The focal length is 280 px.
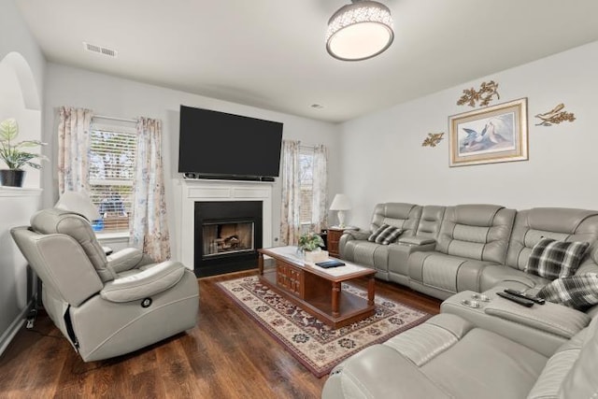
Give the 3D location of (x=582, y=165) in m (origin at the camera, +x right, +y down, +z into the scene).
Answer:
(2.99, -0.35, 2.91)

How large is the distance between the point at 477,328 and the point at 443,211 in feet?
8.39

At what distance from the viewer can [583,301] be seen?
4.94 feet

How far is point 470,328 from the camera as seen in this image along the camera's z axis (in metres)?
1.50

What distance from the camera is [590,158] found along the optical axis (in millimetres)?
2855

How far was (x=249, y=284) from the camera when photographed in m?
3.62

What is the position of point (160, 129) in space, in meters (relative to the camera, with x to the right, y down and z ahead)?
(-1.92, -0.97, 3.83)

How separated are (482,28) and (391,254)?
2.54 m

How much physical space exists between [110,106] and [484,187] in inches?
197

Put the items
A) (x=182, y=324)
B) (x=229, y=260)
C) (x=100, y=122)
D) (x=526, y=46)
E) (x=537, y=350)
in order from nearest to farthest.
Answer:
(x=537, y=350)
(x=182, y=324)
(x=526, y=46)
(x=100, y=122)
(x=229, y=260)

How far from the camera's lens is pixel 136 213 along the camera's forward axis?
3.64 meters

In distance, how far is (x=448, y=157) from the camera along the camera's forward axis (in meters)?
4.05

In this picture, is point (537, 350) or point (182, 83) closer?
point (537, 350)

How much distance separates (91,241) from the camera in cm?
183

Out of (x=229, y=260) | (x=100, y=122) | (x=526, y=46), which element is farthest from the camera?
(x=229, y=260)

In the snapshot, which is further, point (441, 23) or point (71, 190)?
point (71, 190)

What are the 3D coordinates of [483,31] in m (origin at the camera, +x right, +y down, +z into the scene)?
(1.72, -1.57, 2.58)

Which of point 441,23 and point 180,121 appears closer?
point 441,23

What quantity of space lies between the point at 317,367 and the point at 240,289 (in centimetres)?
178

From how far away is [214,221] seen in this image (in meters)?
4.27

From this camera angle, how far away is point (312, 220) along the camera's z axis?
542 centimetres

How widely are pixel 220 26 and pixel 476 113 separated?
3.35m

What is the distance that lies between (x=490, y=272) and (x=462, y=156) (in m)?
1.85
